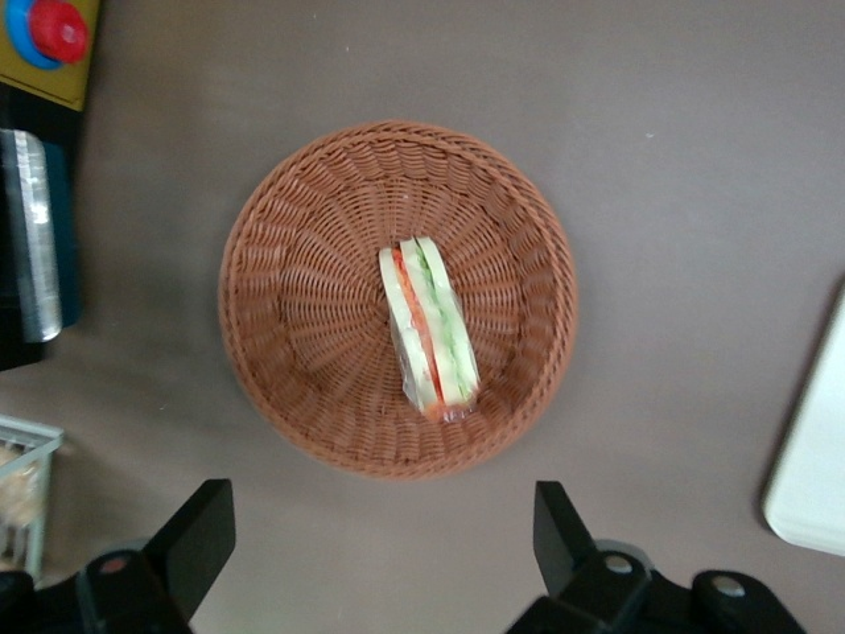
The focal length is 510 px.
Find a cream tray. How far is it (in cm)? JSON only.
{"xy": [815, 462], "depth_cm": 46.0}
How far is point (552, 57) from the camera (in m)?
0.42
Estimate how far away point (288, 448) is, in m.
0.50
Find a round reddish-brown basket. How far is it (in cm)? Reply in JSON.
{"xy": [304, 278], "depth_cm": 45.9}
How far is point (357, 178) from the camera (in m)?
0.44
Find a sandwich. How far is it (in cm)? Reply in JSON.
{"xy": [428, 329], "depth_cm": 37.8}
